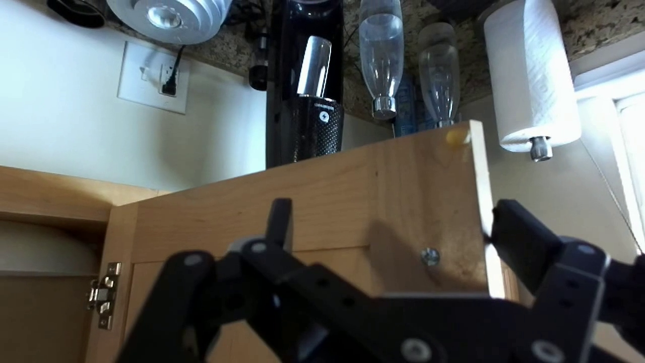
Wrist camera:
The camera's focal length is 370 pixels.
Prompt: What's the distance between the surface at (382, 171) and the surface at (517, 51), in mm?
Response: 728

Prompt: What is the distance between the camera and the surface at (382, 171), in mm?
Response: 186

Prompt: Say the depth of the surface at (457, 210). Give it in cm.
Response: 16.1

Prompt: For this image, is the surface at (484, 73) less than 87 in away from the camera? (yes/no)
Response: Yes

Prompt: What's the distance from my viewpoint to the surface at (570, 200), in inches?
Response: 30.9

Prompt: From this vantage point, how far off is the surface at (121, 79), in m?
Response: 0.716

